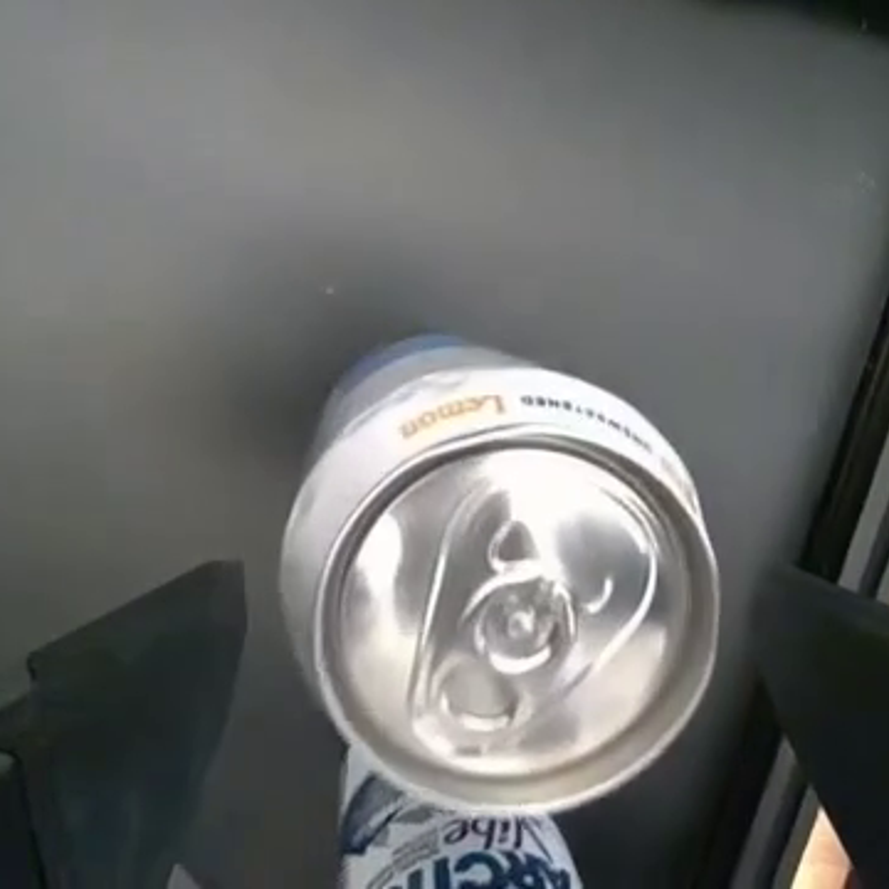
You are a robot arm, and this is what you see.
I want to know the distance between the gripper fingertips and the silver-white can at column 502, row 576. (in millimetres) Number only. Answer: 2
